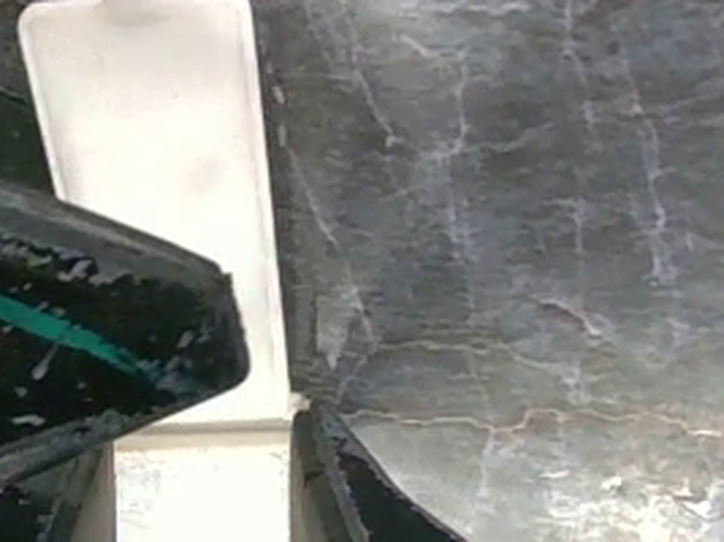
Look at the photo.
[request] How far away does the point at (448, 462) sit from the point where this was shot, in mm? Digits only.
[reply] 151
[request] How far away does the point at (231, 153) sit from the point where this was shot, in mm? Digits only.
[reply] 135
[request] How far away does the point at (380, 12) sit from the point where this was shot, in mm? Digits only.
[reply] 123
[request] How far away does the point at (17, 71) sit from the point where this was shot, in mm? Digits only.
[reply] 139
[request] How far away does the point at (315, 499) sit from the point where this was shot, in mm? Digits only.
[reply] 111
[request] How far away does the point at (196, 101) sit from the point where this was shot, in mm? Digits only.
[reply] 133
